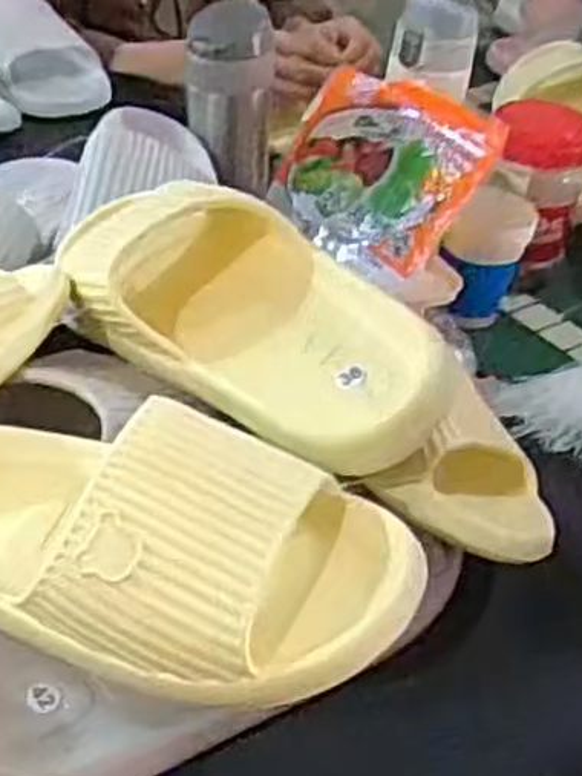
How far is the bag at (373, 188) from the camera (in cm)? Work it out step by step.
Edge pixels: (430, 86), (333, 255)
Real size ≈ 14.3 cm
Apparent size = √((430 − 333)² + (255 − 86)²) = 195 px
Focal length ≈ 1070 px
Depth = focal length × real size / apparent size = 1070 × 14.3 / 195 = 78.5 cm
